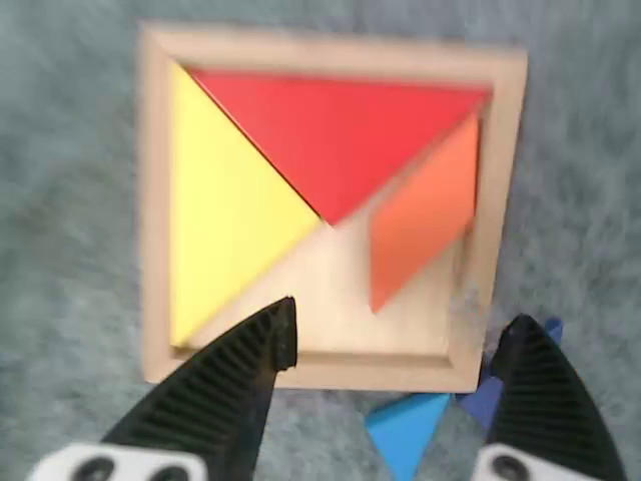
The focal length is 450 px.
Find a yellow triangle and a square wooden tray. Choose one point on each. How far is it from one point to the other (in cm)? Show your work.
Yellow triangle: at (225, 221), depth ≈ 16.2 cm
Square wooden tray: at (331, 41), depth ≈ 15.0 cm
Gap in the image plane ≈ 7.0 cm
Depth gap = 16.2 - 15.0 = 1.2 cm
Straight-line distance = sqrt(gap in the image plane^2 + depth gap^2) = sqrt(7.0^2 + 1.2^2) = 7.1 cm
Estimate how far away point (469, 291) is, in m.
0.171
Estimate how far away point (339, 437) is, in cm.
18.5
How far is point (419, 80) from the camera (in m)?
0.152
